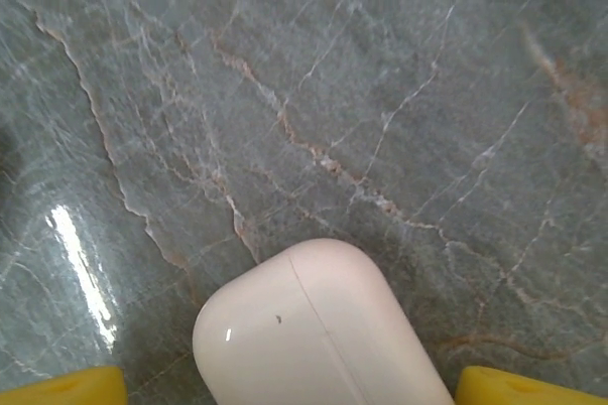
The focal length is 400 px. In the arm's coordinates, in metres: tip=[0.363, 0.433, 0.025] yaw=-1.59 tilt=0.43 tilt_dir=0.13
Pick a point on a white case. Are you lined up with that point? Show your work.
White case: at (320, 375)
Where the gripper would land: (290, 384)
Gap right in the picture ≈ 0.007 m
Gap up in the picture ≈ 0.008 m
Picture right, in the arm's axes = (cos(yaw), sin(yaw)) = (cos(-1.59), sin(-1.59)) = (-0.019, -1.000)
Picture up, in the arm's axes = (-sin(yaw), cos(yaw)) = (1.000, -0.019)
Move = gap right × picture right + gap up × picture up = 0.007 × (-0.019, -1.000) + 0.008 × (1.000, -0.019) = (0.008, -0.007) m
Target = tip + move = (0.363, 0.433) + (0.008, -0.007) = (0.371, 0.426) m
Distance to move = √(0.008² + (-0.007)²) = 0.011 m
Lined up (within 0.02 m)? 0.011 < 0.02, so yes
